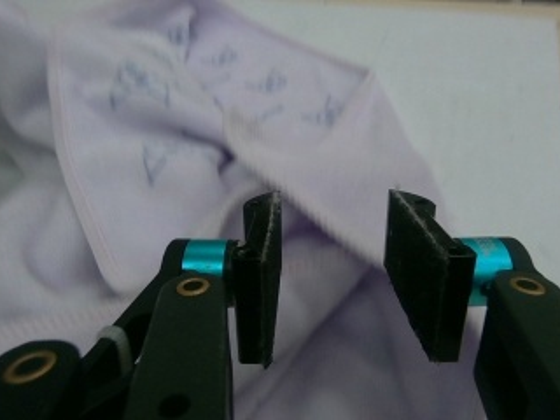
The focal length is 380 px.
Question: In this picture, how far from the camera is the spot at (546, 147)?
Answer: 8.0in, roughly.

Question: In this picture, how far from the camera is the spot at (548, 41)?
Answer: 10.8in, roughly.

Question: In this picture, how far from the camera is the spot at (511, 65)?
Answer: 10.2in, roughly.

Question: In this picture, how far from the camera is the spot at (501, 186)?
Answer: 7.5in, roughly.

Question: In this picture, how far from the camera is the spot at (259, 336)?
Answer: 3.1in, roughly.

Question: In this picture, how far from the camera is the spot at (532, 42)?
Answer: 10.8in, roughly.

